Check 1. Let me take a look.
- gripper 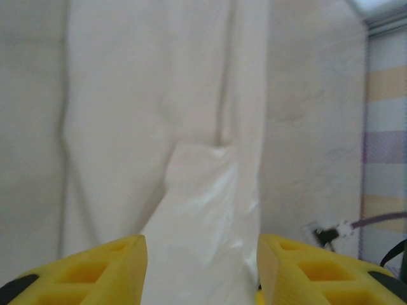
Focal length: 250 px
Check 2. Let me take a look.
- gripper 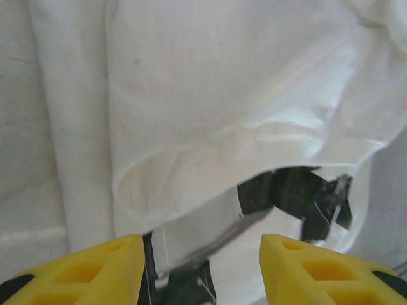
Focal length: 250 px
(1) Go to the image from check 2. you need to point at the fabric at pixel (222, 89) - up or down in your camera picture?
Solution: up
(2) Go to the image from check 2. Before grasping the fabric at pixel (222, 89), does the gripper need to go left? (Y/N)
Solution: N.
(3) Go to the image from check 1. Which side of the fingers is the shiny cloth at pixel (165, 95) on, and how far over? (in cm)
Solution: left by 3.4
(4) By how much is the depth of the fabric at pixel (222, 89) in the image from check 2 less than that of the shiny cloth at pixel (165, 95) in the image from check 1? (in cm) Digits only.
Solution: 9.3
